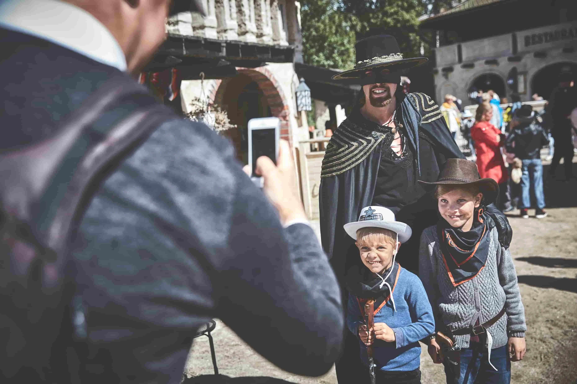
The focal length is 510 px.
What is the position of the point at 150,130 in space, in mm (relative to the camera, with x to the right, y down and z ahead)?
(-195, -87, 720)

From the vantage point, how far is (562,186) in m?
10.5

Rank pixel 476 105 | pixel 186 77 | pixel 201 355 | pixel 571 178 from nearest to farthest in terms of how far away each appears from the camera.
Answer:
pixel 201 355 → pixel 186 77 → pixel 571 178 → pixel 476 105

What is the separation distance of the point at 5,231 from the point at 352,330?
2347 millimetres

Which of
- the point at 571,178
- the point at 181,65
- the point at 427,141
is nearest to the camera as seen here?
the point at 427,141

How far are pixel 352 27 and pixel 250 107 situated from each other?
1953 centimetres

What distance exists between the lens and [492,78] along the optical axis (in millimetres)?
30422

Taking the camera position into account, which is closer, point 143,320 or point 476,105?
point 143,320

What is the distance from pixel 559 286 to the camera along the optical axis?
5.39 metres

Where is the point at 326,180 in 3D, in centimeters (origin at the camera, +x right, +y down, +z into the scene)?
(24, -7, 328)

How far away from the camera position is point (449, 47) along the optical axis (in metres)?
29.8

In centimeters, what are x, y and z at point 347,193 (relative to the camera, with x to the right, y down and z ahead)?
(37, 1, 318)

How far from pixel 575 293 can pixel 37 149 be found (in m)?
5.67

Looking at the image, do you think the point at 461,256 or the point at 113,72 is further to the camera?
the point at 461,256

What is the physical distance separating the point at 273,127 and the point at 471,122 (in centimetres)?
1408

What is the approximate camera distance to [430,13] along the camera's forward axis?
42.0m

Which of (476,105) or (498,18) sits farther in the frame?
(498,18)

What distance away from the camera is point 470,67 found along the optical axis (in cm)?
2903

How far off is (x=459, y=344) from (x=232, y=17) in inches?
399

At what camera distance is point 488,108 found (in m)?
7.67

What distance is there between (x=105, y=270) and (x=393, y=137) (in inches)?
110

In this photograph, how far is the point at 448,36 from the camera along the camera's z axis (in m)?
31.0

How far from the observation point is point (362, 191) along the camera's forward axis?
316 cm
